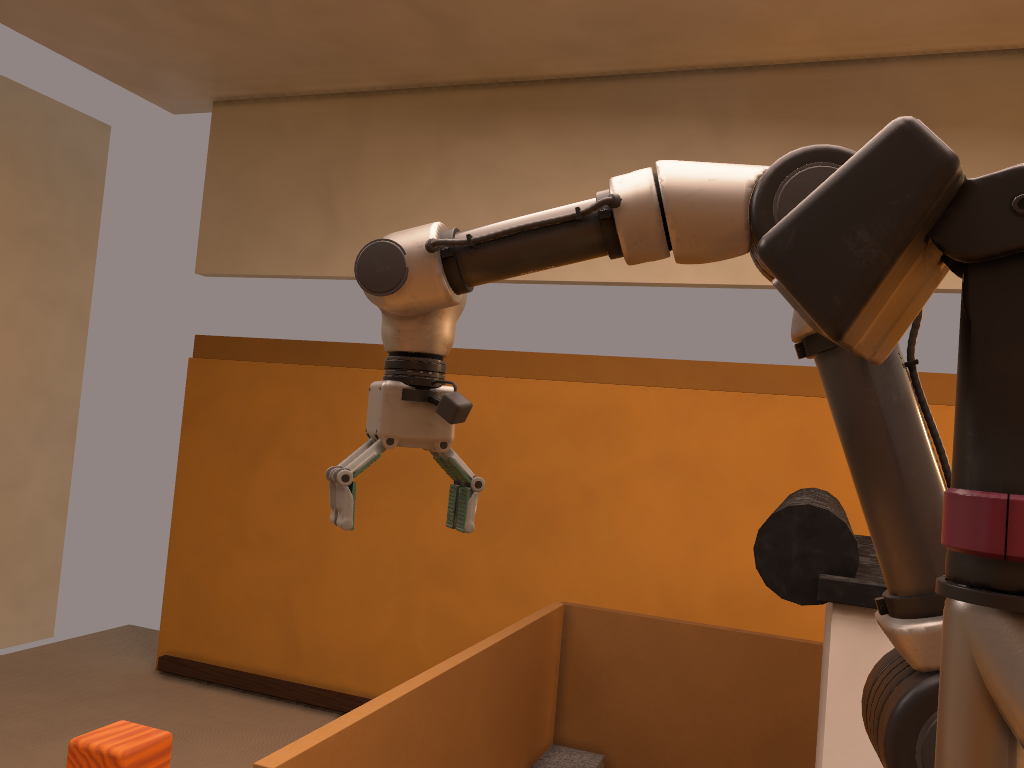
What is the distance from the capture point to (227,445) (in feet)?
12.96

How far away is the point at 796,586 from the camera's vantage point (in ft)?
5.00

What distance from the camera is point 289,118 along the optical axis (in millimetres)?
3953

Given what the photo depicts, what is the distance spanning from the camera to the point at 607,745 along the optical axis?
9.470 feet

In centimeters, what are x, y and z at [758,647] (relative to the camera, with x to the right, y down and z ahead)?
(79.3, 84.7, 274.7)

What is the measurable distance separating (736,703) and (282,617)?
6.612 feet

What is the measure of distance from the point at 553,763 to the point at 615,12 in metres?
2.52

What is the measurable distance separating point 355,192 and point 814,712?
273.8 cm

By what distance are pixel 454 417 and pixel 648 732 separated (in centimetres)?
238.2

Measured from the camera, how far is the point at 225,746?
124.62 inches

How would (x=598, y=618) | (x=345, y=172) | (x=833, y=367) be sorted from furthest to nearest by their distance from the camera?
(x=345, y=172) → (x=598, y=618) → (x=833, y=367)

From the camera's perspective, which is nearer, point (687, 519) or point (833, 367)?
point (833, 367)

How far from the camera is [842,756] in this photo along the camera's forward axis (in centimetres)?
145.5

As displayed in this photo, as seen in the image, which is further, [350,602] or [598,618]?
[350,602]

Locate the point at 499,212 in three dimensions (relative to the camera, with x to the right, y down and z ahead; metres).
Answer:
(-0.052, -0.713, 3.552)

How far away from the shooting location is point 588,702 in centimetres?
292.0

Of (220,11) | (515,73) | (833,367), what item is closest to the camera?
(833,367)

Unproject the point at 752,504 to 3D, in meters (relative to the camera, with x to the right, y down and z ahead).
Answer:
(0.882, 0.442, 3.133)

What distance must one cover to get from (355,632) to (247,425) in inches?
41.85

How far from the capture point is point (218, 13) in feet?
10.46

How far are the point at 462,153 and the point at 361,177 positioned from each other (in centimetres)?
49.0

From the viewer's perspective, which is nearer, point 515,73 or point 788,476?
point 788,476

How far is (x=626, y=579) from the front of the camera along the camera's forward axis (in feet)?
10.73
